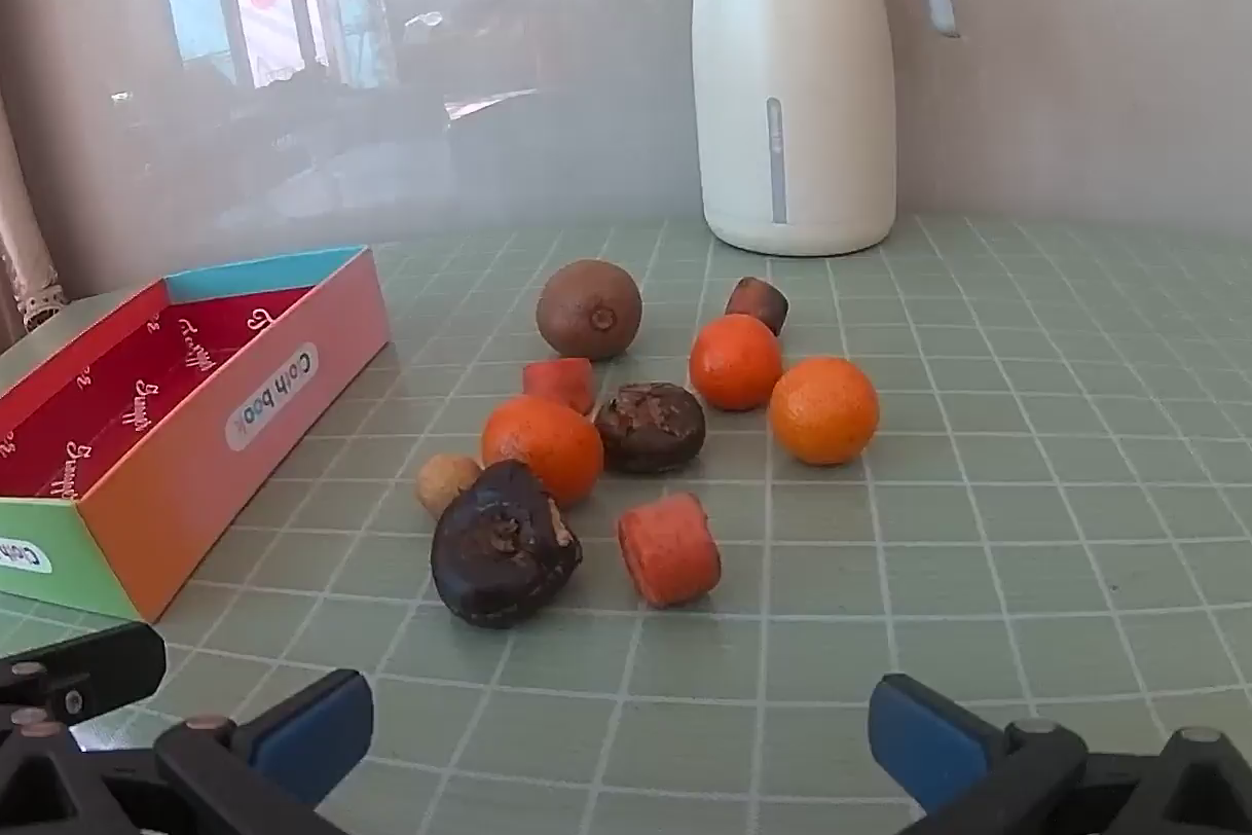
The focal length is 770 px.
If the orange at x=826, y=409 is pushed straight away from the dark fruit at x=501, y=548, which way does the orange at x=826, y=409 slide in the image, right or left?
Right.

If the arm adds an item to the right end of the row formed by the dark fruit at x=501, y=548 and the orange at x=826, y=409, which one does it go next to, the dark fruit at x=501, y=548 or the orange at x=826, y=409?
The orange.

